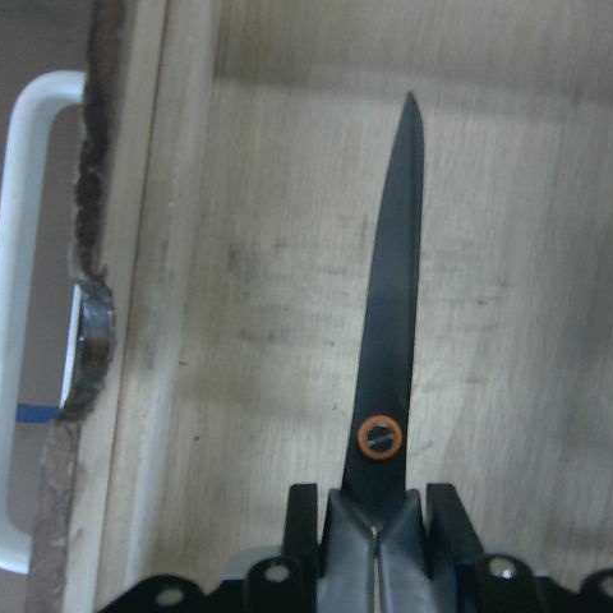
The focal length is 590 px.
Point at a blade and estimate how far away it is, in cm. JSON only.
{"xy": [374, 482], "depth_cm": 13.8}
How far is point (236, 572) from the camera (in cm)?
11.8
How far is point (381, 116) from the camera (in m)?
0.229
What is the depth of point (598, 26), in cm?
22.9
